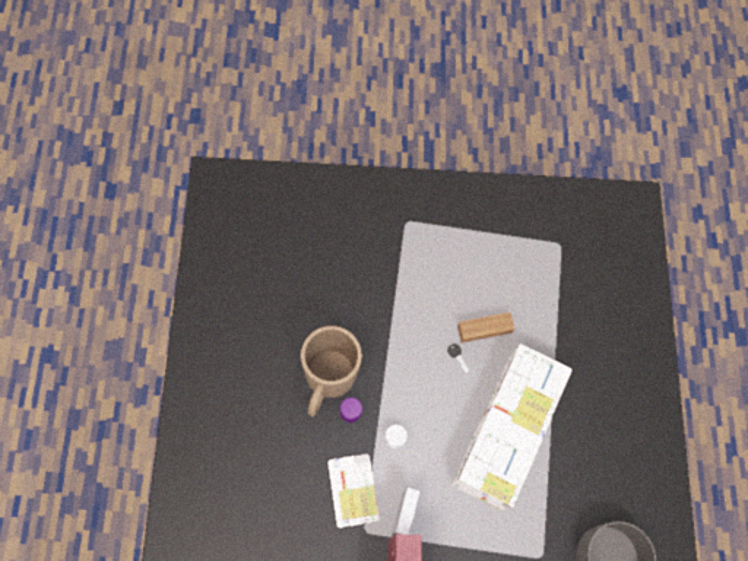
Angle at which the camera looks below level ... 70 deg
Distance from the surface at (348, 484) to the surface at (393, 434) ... 8.8 centimetres
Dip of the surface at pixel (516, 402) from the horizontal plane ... 0 deg
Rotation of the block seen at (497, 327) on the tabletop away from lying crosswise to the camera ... 12 deg
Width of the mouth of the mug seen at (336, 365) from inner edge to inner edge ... 6.8 centimetres
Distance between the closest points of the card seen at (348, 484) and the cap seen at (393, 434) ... 2.9 centimetres
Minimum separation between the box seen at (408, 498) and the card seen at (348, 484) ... 2.1 centimetres
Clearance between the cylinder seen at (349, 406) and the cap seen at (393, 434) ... 4.1 centimetres
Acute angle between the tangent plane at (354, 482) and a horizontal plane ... 0 deg
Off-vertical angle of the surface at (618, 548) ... 90 deg
